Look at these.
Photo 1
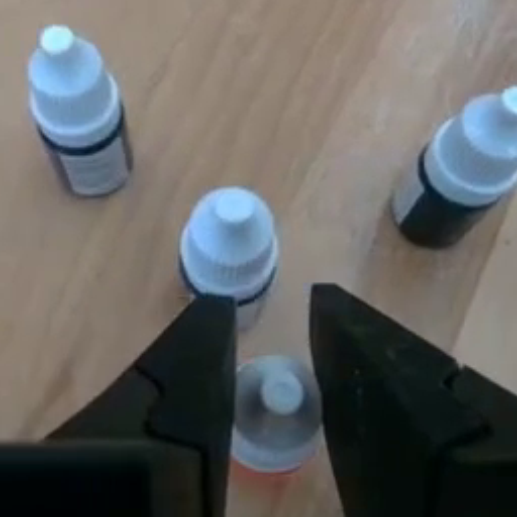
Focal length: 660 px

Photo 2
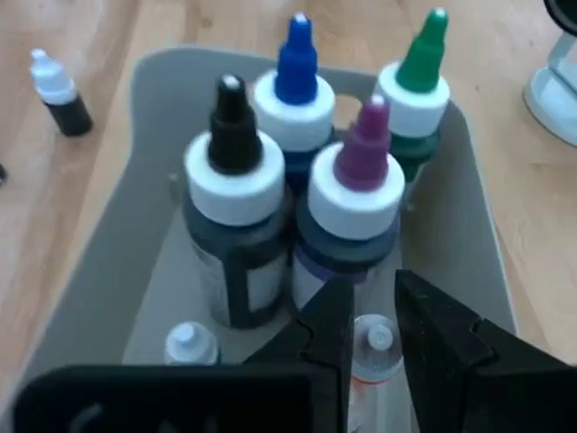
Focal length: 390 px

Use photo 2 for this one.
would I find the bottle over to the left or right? Left.
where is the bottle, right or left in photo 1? Left.
